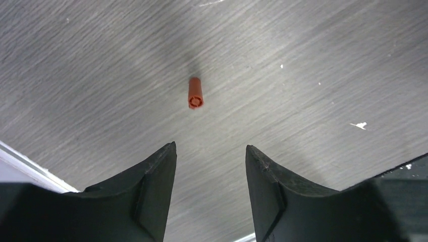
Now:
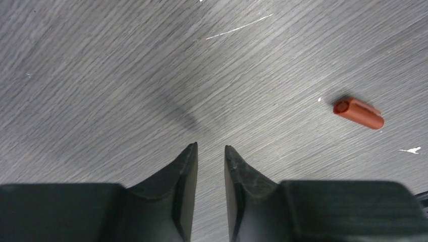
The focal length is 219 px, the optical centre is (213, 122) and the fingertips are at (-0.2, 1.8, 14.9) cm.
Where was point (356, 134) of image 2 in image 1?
[313, 103]
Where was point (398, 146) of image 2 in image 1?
[348, 119]
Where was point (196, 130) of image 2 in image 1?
[187, 85]
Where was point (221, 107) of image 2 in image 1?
[207, 65]
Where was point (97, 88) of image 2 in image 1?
[116, 37]
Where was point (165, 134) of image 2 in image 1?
[162, 86]
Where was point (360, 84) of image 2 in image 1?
[311, 56]
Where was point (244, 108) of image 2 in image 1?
[225, 67]
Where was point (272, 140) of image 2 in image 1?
[247, 102]
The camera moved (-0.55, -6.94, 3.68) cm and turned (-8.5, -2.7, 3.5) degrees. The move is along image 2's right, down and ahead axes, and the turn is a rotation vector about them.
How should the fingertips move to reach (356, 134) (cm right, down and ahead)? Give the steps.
In image 1: (313, 103)
Lens distortion: small
Without the rotation = (313, 103) rotated by (8.5, 2.7, -3.5) degrees = (326, 62)
Parallax in y = 62 − 134 = -72 px
Pixels from centre = 62 − 122 = -60 px
Depth = (focal length × move down − pixels from centre × move ahead) ÷ parallax = (219 × (-6.94) − (-60) × 3.68) ÷ (-72) = (-1519.86 − (-220.8)) ÷ (-72) = -1299.06 ÷ (-72) = 18.0 cm
Right of the camera ≈ 11.9 cm
Down from the camera ≈ 1.0 cm
Offset = (right, down, depth) − fingertips = (11.9, 1.0, 18.0) − (-0.2, 1.8, 14.9) = (12.1, -0.8, 3.1) cm
Between the fingers? no
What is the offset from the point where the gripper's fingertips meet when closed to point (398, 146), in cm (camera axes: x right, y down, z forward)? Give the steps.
In image 1: (348, 119)
Lens distortion: small
Without the rotation = (348, 119) rotated by (8.5, 2.7, -3.5) degrees = (364, 77)
Parallax in y = 77 − 146 = -69 px
Pixels from centre = 77 − 122 = -45 px
Depth = (focal length × move down − pixels from centre × move ahead) ÷ parallax = (219 × (-6.94) − (-45) × 3.68) ÷ (-69) = (-1519.86 − (-165.6)) ÷ (-69) = -1354.26 ÷ (-69) = 19.6 cm
Right of the camera ≈ 16.8 cm
Down from the camera ≈ 2.2 cm
Offset = (right, down, depth) − fingertips = (16.8, 2.2, 19.6) − (-0.2, 1.8, 14.9) = (17.0, 0.4, 4.7) cm
Between the fingers? no
